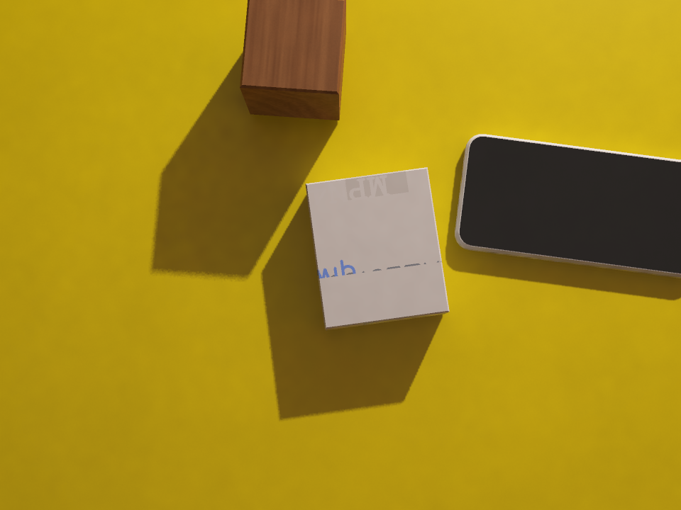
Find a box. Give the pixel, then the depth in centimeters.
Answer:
[377, 248], 48.2 centimeters

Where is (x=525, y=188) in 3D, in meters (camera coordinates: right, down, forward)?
(0.110, -0.040, 0.506)

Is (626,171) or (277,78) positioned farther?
(626,171)

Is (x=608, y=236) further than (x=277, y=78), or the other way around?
(x=608, y=236)

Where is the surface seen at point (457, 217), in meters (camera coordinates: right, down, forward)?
(0.070, -0.023, 0.506)

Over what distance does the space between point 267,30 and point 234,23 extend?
0.066 metres

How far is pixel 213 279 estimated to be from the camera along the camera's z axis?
0.509 m

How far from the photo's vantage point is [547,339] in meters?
0.504

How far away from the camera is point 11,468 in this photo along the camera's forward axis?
0.496 metres

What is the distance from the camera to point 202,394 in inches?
19.71

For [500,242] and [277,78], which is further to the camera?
[500,242]

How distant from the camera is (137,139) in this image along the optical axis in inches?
20.43

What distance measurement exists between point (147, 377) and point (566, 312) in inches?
9.93

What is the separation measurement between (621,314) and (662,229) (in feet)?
0.184

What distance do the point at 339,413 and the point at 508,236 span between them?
14.5 centimetres

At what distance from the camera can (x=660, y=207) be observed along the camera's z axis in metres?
0.504

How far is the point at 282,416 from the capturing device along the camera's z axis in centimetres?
49.9

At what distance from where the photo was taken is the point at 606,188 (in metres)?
0.506
